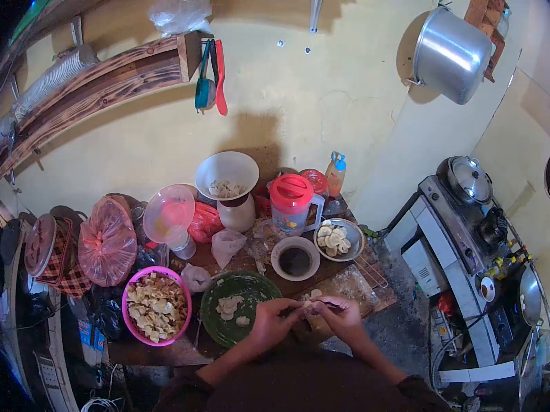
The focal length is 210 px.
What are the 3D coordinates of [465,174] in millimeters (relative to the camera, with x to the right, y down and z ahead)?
(1192, -194, 921)

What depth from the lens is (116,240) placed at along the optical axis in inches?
21.30

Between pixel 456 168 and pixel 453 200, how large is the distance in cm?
20.9

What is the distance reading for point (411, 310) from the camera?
130.9 cm

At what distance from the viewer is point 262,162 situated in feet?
2.50

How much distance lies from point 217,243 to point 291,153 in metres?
0.41

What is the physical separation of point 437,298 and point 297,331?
55.36 inches

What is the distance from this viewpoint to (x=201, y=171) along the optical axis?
0.62 metres

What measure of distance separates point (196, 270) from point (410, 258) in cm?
165.5

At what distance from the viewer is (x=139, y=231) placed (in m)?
0.67

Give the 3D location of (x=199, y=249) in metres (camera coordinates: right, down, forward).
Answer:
(-0.290, 0.164, 0.761)

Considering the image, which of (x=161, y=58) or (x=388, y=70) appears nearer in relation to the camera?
(x=161, y=58)

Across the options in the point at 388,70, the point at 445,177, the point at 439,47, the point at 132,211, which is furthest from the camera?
the point at 445,177

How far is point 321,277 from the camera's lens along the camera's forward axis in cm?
67.4

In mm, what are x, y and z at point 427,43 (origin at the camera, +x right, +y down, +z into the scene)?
(406, -449, 331)

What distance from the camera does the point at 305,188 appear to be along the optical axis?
24.17 inches

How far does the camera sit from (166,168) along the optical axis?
0.66m

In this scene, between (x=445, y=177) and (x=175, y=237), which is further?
(x=445, y=177)

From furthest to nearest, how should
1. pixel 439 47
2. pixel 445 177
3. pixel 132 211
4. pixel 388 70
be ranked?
pixel 445 177
pixel 132 211
pixel 388 70
pixel 439 47

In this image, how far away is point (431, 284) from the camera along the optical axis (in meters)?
1.28

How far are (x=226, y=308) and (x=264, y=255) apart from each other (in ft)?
0.74

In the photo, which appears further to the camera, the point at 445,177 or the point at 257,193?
the point at 445,177

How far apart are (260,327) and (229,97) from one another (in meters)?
0.56
